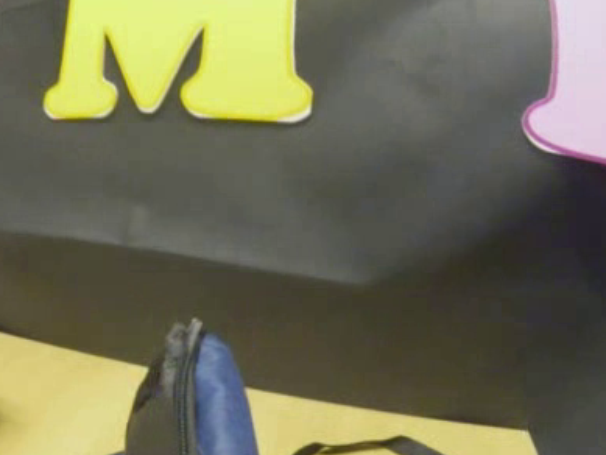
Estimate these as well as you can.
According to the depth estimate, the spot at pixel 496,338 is 53 centimetres from the camera.
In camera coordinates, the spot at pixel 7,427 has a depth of 45 centimetres.
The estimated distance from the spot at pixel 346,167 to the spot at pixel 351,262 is 11 centimetres.
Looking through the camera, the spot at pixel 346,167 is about 53 centimetres away.
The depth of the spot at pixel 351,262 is 54 centimetres.
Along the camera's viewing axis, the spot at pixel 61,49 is 59 centimetres out.
